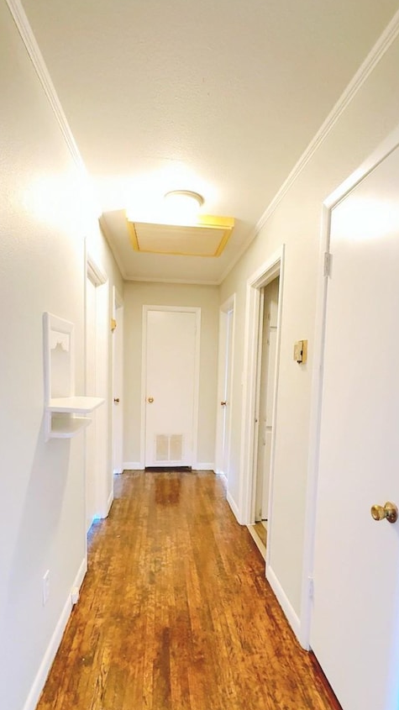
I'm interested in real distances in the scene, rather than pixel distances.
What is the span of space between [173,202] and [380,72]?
138 cm

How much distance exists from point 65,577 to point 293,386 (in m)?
1.54

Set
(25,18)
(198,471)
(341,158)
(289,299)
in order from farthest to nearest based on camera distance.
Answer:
1. (198,471)
2. (289,299)
3. (341,158)
4. (25,18)

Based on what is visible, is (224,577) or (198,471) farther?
(198,471)

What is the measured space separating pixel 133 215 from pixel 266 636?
260cm

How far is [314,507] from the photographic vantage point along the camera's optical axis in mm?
1578

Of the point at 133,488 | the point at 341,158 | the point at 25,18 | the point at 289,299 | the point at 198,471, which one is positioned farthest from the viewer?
the point at 198,471

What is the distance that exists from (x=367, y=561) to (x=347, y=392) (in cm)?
59

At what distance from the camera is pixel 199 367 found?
451 cm

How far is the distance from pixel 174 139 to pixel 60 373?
3.94ft

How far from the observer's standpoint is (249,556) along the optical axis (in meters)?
2.41

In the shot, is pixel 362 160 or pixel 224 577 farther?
pixel 224 577

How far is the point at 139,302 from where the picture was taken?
4.41 meters

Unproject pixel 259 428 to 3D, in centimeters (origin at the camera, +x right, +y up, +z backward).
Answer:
(51, -65, -306)

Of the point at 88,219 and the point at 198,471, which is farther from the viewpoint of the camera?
the point at 198,471

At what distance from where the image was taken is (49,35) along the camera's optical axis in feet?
4.35

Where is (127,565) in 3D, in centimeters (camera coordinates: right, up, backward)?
(-48, -140, -225)

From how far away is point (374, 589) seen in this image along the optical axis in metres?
1.09

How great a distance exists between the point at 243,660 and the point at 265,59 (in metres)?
2.38

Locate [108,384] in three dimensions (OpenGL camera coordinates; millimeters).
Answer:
(-781, -276, -3122)

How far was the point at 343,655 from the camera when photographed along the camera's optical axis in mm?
1239

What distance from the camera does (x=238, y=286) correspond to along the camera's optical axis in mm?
3477

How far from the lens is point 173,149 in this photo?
1.91m
